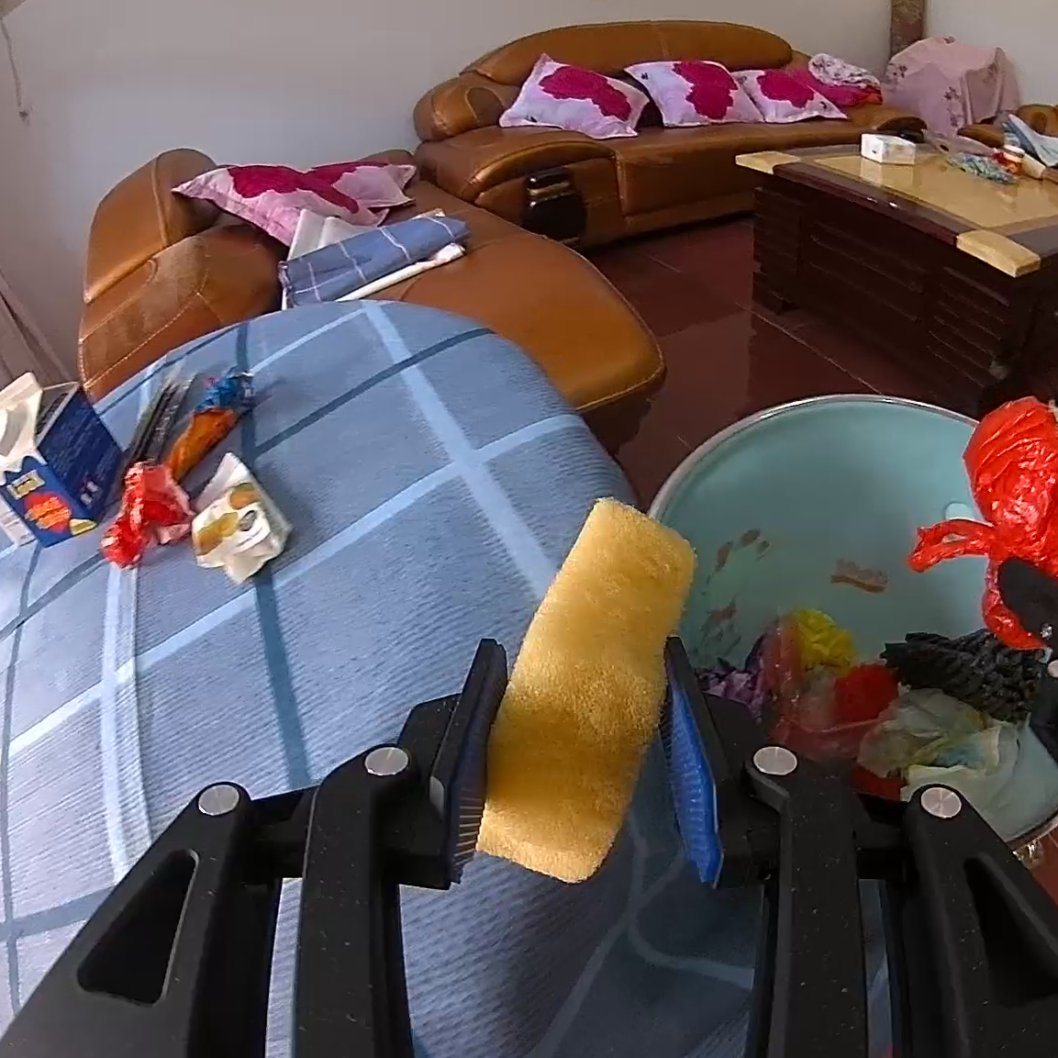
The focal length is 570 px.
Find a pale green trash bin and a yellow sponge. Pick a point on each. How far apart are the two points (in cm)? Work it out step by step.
Pale green trash bin: pixel (807, 483), depth ≈ 28.4 cm
Yellow sponge: pixel (592, 684), depth ≈ 9.8 cm
Gap in the image plane ≈ 12.8 cm
Depth gap = 28.4 - 9.8 = 18.6 cm
Straight-line distance = √(gap in the image plane² + depth gap²) = √(12.8² + 18.6²) = 22.6 cm
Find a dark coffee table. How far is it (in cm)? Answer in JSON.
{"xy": [927, 253], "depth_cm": 89.4}
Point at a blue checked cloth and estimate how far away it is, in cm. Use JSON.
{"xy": [358, 464], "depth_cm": 25.3}
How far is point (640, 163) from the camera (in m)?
1.590
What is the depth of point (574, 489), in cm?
21.8
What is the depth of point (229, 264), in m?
0.928
